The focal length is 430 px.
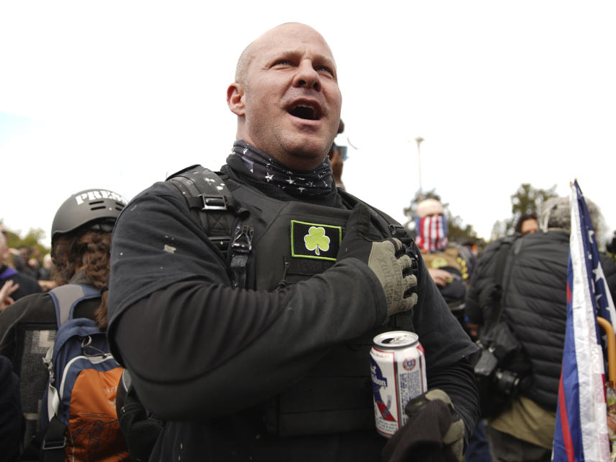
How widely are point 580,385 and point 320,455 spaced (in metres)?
1.93

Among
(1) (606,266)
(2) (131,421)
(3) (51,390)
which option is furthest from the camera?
(1) (606,266)

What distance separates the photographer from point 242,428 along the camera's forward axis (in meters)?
1.28

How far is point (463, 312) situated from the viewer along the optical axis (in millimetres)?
5234

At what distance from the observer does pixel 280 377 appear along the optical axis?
1.09 metres

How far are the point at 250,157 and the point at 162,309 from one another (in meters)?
0.84

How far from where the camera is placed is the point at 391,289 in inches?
50.8

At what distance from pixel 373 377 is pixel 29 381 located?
1.89 m

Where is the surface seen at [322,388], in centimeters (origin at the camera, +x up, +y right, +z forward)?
(-49, 5, 134)

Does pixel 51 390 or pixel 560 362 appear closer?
pixel 51 390

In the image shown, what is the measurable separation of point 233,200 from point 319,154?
0.47 metres

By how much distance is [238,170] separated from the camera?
1719mm

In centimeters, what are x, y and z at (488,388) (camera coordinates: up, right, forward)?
(-132, 150, 359)

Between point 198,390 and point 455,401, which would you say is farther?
point 455,401

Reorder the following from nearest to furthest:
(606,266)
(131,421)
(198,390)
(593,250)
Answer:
(198,390)
(131,421)
(593,250)
(606,266)

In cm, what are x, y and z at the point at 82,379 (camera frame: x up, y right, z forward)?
(-70, -107, 200)

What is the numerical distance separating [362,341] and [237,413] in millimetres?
467

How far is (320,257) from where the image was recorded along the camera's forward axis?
1472 millimetres

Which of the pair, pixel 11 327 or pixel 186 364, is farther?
pixel 11 327

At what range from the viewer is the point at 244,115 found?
1.85 metres

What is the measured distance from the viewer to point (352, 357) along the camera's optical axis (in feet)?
4.67

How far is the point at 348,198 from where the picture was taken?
2006 mm

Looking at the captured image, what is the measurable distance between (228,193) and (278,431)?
76 centimetres
